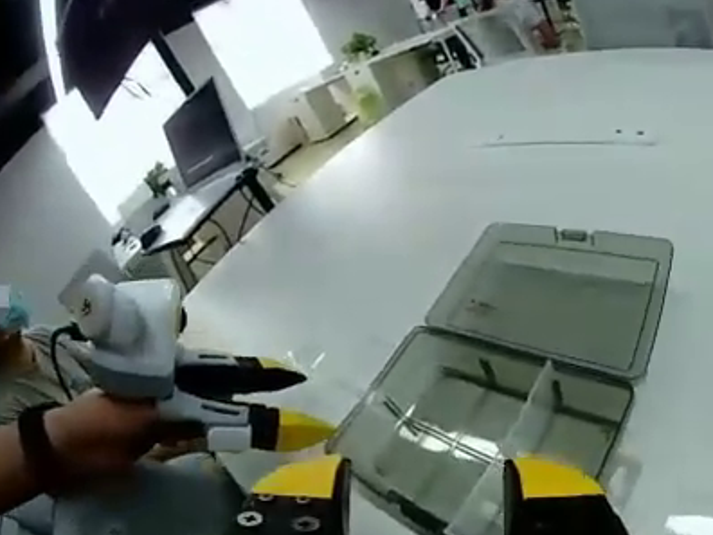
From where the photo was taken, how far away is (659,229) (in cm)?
26.5

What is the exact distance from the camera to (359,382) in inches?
12.87

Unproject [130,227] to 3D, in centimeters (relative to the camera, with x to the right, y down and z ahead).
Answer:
(-159.8, -29.4, 231.3)

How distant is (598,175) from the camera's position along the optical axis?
1.211ft

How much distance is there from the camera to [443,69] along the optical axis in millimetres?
4017

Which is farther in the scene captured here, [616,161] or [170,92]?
[170,92]

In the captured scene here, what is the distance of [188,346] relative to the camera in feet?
1.869

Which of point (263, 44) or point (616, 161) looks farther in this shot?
point (263, 44)

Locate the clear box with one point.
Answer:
(501, 411)

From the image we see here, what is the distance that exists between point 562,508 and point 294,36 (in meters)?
5.564

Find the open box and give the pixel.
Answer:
(528,375)

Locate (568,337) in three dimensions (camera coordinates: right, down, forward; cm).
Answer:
(13.6, 4.5, 21.5)

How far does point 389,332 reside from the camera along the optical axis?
0.357 metres

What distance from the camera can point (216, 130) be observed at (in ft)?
2.774

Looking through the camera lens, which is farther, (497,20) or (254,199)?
(497,20)

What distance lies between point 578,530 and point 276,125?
5076 mm

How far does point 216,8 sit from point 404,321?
528.9 centimetres

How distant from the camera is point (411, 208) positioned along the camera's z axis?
52.8 cm

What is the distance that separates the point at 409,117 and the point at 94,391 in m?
0.909
